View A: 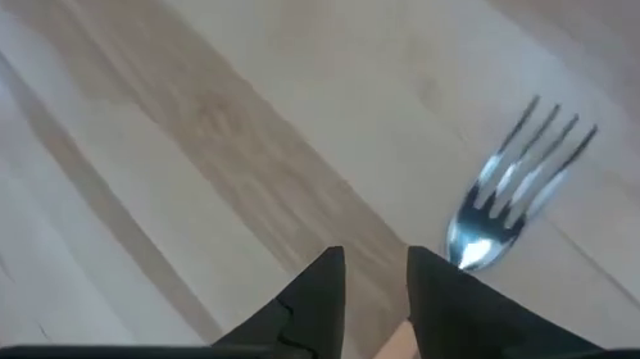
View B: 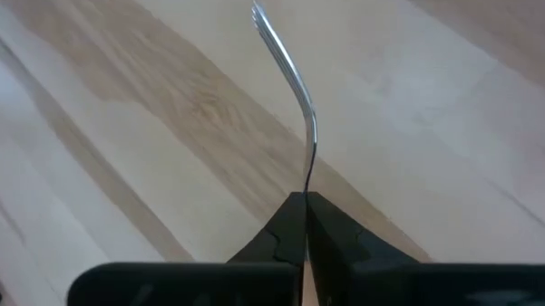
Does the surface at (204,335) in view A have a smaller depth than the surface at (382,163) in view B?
No
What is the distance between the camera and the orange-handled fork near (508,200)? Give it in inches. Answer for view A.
6
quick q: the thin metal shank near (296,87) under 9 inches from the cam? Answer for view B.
Yes
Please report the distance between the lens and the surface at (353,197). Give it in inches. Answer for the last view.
6
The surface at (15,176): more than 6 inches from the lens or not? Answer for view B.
Yes
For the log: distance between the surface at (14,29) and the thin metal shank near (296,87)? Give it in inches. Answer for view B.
8
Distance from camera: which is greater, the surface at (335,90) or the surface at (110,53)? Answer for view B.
surface at (110,53)
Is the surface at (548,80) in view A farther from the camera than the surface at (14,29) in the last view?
No
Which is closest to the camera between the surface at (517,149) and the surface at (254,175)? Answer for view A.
surface at (517,149)
